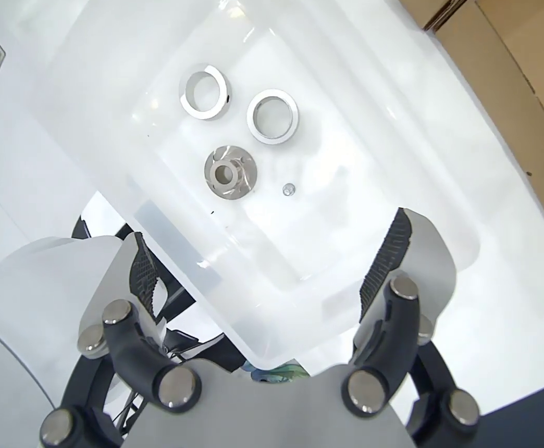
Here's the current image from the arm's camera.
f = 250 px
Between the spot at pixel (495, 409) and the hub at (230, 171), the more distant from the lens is the spot at pixel (495, 409).
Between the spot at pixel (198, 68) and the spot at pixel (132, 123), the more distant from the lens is the spot at pixel (132, 123).
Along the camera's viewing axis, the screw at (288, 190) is 26.1cm out.
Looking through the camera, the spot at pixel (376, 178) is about 24.4cm away.
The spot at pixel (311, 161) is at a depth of 24.9cm.
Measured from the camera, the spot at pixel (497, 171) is 21.9cm away.
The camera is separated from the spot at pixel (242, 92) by 24.0cm.
